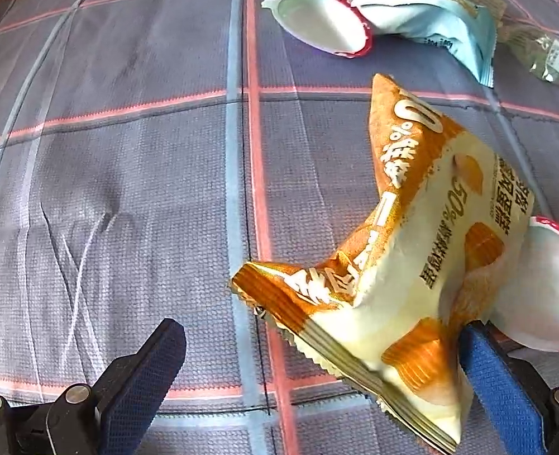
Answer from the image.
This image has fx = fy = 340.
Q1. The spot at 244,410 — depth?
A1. 11.7cm

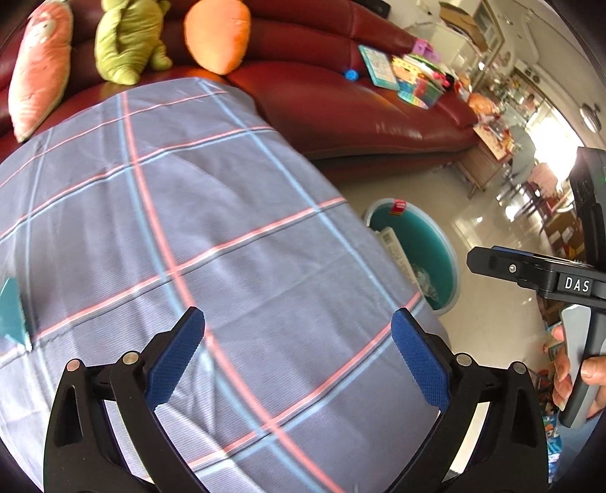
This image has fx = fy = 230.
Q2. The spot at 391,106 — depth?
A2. 75.8cm

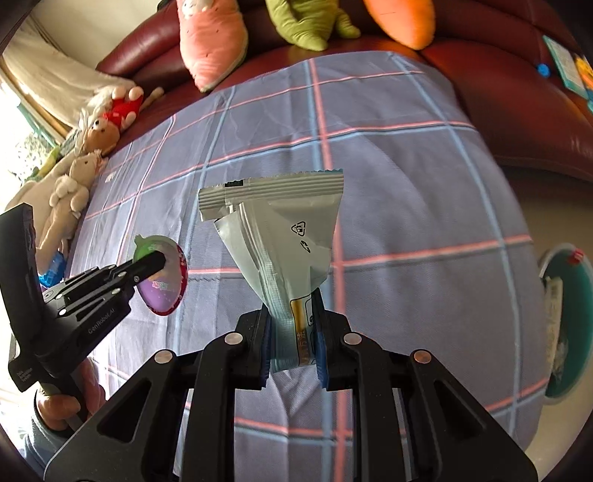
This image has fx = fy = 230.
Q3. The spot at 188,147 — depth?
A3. 35.2cm

